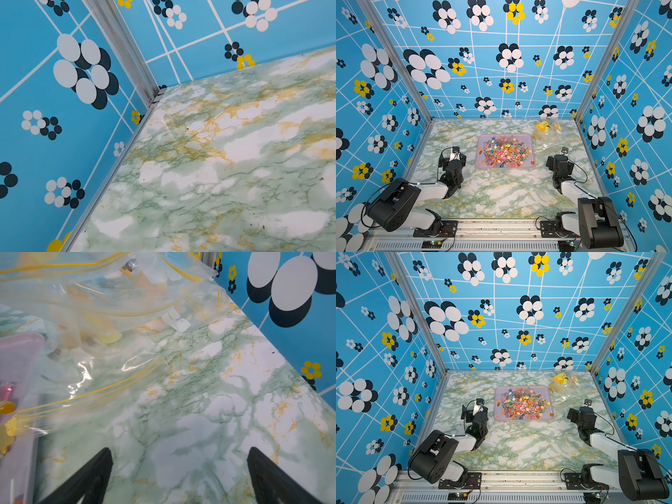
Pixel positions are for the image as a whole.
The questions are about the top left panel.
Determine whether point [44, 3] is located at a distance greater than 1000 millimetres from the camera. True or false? false
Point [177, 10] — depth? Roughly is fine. ~483 millimetres
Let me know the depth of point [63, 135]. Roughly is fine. ~405 millimetres
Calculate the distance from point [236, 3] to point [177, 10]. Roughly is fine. ~111 millimetres
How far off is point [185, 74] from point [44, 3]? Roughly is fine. ~295 millimetres
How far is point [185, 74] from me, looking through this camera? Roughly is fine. ~559 millimetres
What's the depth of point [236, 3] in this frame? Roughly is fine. ~439 millimetres
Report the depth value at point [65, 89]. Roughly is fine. ~421 millimetres
